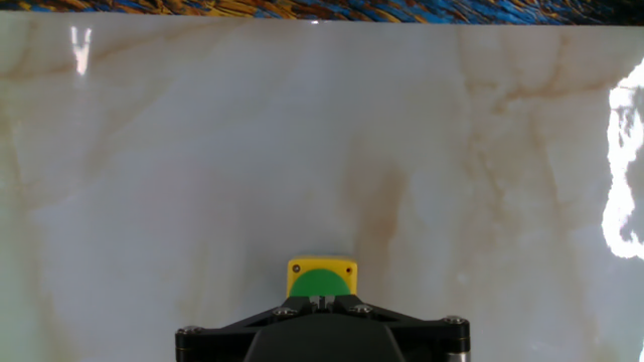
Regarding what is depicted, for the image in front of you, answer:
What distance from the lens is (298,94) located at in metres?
0.517

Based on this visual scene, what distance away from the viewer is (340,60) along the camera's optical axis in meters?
0.518

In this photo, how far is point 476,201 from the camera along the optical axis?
0.508m

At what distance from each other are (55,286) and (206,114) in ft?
0.840

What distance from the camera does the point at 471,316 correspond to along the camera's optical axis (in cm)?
50.4

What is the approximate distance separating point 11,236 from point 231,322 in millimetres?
268

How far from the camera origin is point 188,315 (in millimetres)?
507

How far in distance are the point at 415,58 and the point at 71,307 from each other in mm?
476

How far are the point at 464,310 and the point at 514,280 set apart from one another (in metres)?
0.065

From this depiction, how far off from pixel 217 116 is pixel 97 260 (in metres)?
0.211

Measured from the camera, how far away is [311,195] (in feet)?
1.678

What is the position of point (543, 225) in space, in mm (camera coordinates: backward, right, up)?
(-506, 242, -42)

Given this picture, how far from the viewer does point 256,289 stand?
0.508 metres

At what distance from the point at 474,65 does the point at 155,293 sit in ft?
1.442

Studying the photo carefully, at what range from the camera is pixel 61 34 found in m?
0.525

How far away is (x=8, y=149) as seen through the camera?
51.8 centimetres

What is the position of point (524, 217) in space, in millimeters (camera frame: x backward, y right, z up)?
(-507, 221, -34)

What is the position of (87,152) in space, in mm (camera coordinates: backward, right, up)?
(-517, -270, 40)
